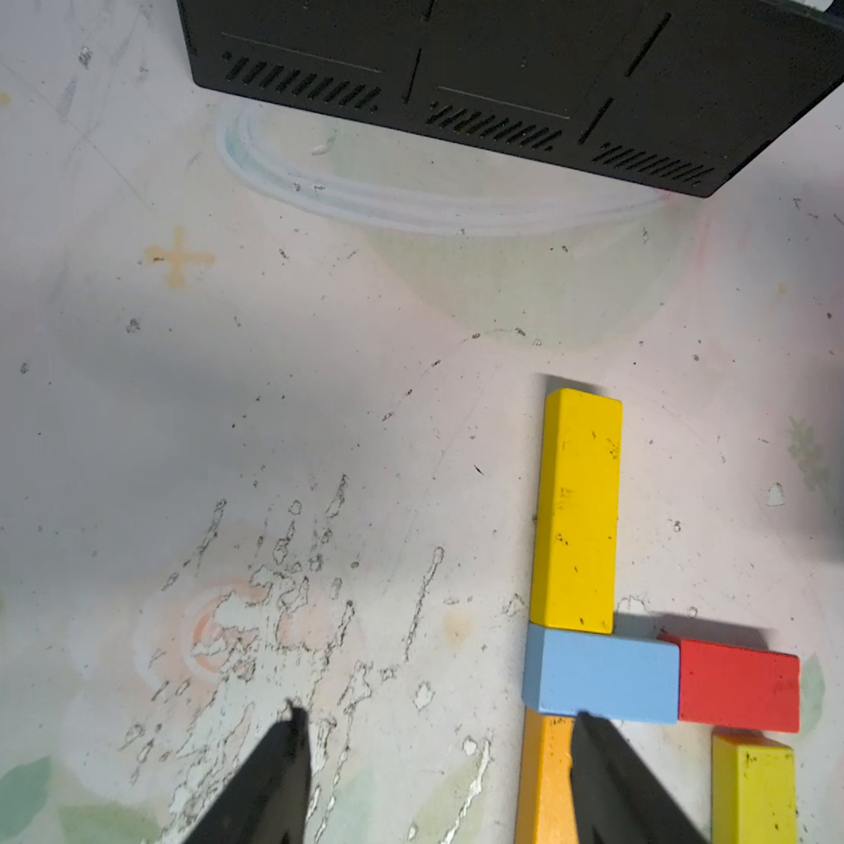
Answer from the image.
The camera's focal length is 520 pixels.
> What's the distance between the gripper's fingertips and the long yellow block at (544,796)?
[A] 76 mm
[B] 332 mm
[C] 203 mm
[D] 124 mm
D
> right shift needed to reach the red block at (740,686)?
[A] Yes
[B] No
A
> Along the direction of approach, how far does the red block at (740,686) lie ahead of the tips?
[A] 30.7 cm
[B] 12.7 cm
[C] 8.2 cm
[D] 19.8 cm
C
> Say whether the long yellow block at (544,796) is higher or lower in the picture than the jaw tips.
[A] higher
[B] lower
B
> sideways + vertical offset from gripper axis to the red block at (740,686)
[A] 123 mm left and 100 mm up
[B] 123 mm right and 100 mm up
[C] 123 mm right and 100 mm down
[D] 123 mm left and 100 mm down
C
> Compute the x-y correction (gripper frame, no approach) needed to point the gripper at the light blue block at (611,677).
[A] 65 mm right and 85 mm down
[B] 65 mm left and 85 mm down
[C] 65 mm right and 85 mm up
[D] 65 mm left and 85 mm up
A
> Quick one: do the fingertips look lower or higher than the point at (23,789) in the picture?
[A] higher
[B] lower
A
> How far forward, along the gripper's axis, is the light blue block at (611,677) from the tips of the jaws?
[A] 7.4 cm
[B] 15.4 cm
A
